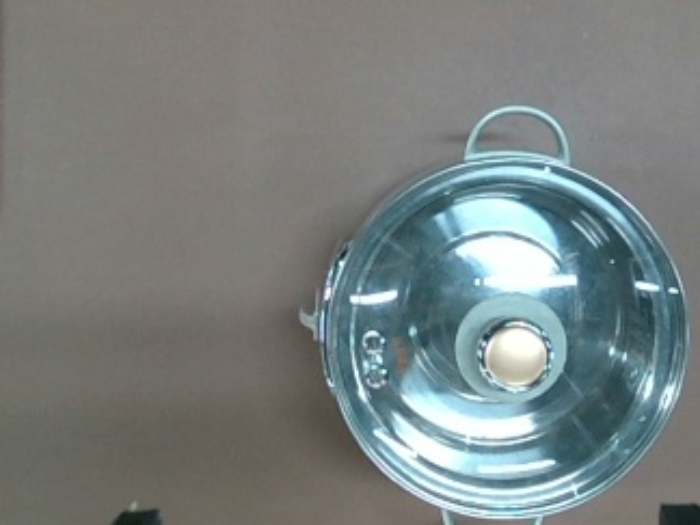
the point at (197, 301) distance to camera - 70 cm
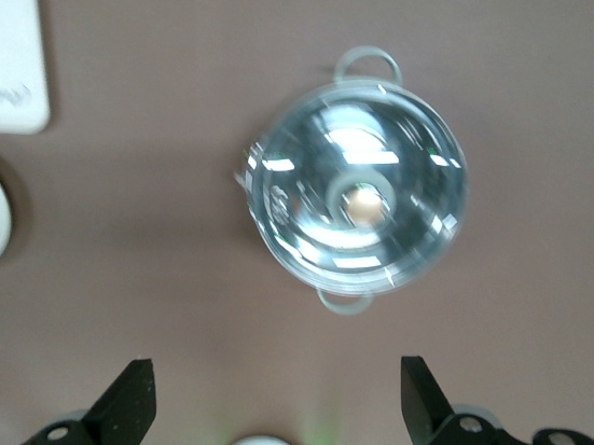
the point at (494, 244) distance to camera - 62 cm
